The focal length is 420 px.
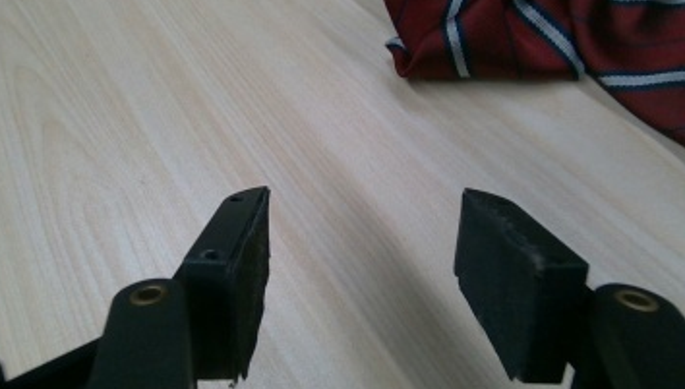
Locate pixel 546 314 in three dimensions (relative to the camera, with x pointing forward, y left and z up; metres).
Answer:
(0.073, -0.034, -0.020)

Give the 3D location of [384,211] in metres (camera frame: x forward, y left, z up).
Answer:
(0.154, -0.015, -0.006)

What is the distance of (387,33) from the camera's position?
0.589ft

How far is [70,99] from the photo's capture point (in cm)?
19.1

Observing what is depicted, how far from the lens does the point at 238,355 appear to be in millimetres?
73

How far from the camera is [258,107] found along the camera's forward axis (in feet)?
0.577

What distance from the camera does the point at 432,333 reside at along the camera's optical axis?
0.139 metres

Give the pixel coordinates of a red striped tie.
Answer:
(535, 22)

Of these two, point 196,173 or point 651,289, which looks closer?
point 651,289

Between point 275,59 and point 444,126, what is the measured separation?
0.079 m

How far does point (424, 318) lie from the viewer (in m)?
0.141

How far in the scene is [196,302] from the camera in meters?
0.069

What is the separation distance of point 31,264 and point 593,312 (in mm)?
194

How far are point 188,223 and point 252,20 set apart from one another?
9.9 centimetres

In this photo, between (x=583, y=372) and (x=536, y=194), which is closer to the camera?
(x=583, y=372)

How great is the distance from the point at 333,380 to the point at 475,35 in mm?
127

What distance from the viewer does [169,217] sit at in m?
0.165

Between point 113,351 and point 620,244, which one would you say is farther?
point 620,244
